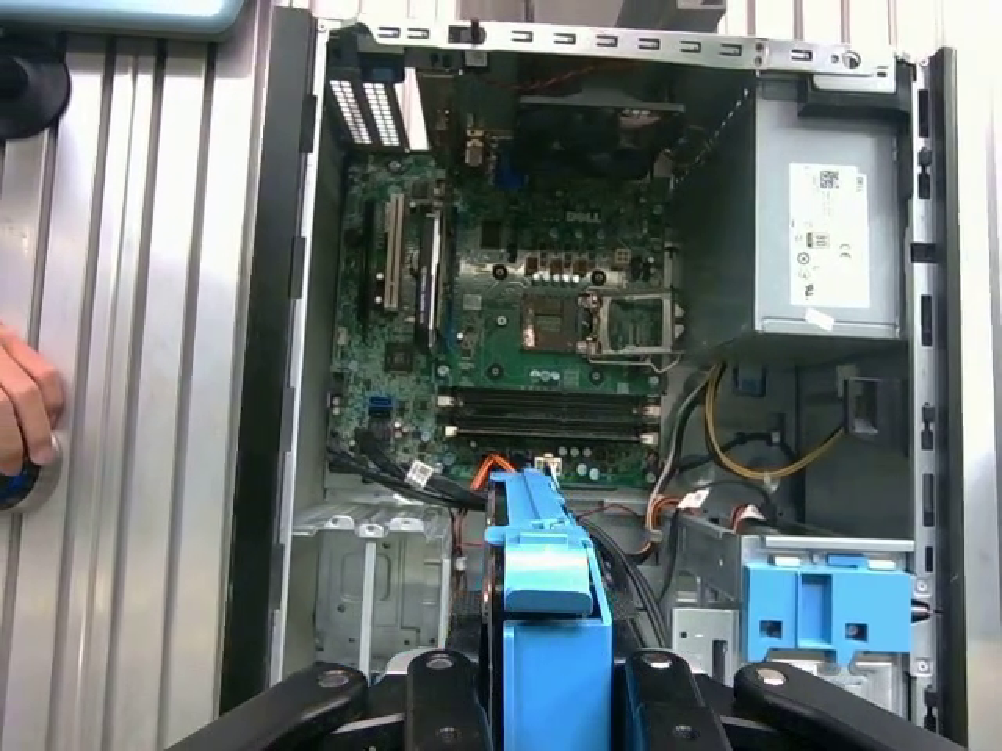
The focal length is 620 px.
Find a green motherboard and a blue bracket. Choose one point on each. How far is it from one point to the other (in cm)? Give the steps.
Green motherboard: pixel (475, 352), depth ~ 46.1 cm
Blue bracket: pixel (843, 609), depth ~ 30.0 cm
Offset across the image ~ 22.7 cm
Depth offset = 46.1 - 30.0 = 16.1 cm
Straight-line distance = sqrt(offset across the image**2 + depth offset**2) = sqrt(22.7**2 + 16.1**2) = 27.8 cm
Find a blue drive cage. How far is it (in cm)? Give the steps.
Location: (558, 618)
Opposite edges: (503, 615), (608, 606)
Apparent size = sqrt((608 - 503)**2 + (615 - 606)**2) = 105 px
Real size ~ 2.1 cm
Depth = focal length * real size / apparent size = 620 * 2.1 / 105 = 12.4 cm
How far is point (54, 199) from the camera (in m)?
0.483
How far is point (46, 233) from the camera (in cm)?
48.3
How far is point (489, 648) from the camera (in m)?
0.129
